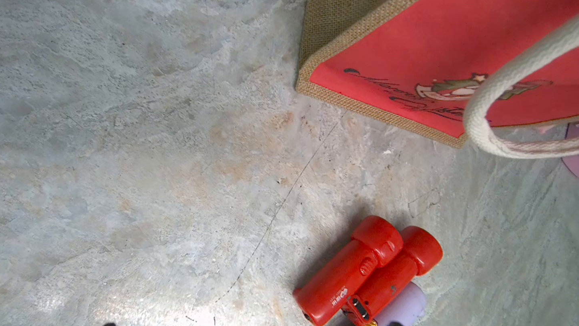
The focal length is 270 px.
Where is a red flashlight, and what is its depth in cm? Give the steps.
Position in the image: (374, 244)
Edges: (305, 315), (391, 225)
Span in the image = sqrt((391 - 305)^2 + (315 - 225)^2) = 124 px
True span: about 12.0 cm
Distance from the camera = focal length * true span / span in the image = 270 * 12.0 / 124 = 26.1 cm
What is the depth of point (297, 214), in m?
0.29
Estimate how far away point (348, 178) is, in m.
0.31
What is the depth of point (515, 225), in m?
0.40
